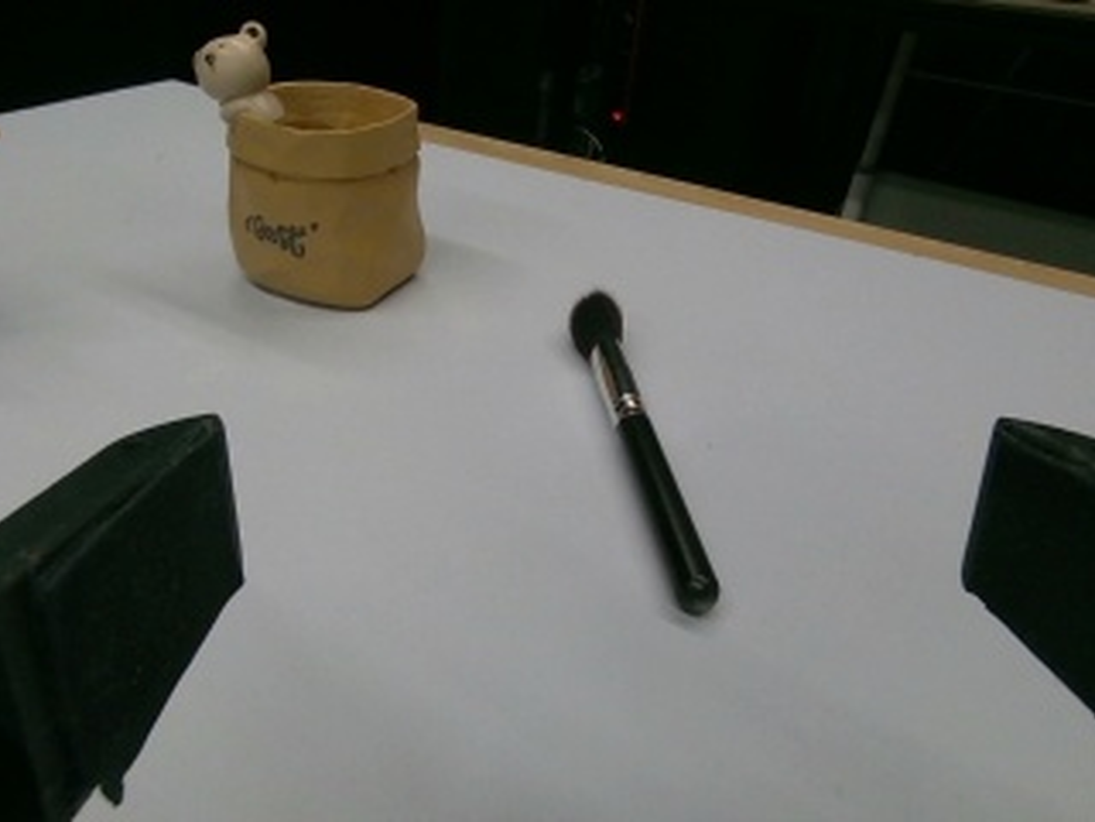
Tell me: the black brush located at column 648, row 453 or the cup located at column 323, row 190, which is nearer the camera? the black brush
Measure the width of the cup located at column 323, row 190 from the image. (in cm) around 7.7 centimeters
